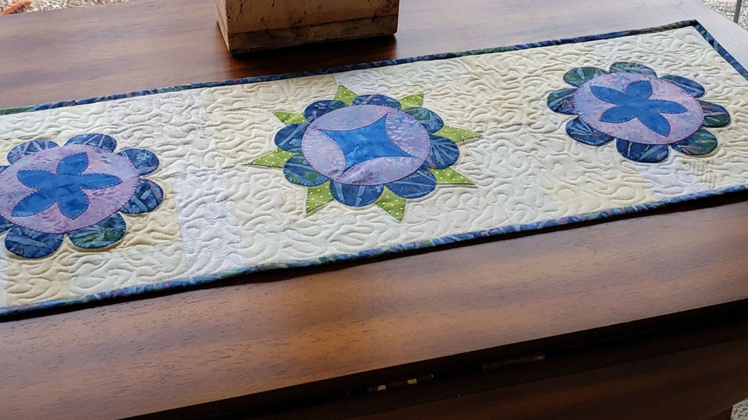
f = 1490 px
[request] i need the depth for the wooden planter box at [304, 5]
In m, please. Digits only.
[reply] 1.968
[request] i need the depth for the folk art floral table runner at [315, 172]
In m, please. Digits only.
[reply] 1.778
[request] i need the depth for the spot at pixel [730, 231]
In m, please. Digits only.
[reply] 1.718
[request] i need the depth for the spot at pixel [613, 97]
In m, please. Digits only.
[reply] 1.904
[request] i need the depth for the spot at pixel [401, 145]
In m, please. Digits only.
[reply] 1.822
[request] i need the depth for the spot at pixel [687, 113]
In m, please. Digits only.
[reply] 1.879
